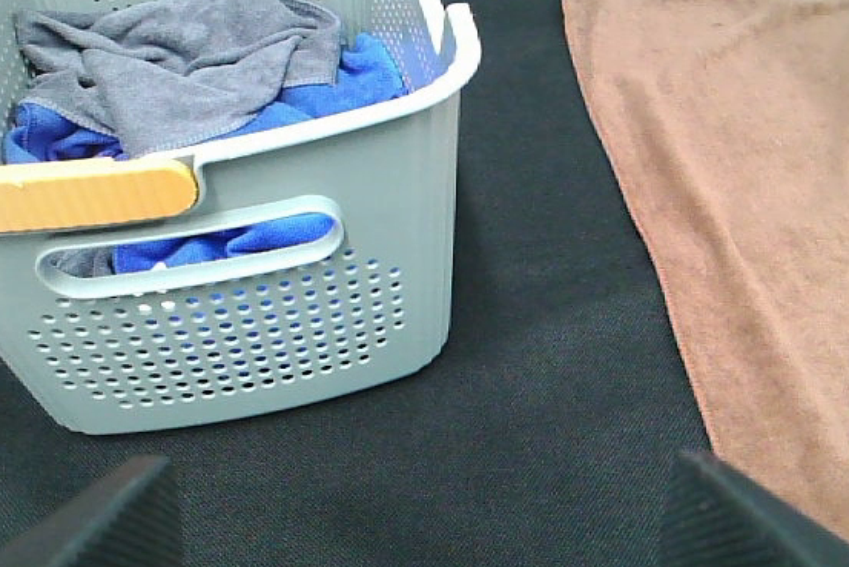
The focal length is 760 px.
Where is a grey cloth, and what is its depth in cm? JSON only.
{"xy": [172, 72], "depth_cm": 51.7}
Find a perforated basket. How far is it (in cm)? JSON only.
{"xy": [343, 312], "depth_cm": 36.6}
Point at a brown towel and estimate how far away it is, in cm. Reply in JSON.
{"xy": [753, 108], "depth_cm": 58.7}
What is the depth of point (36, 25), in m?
0.516
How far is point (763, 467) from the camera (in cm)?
38.9
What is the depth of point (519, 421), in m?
0.413
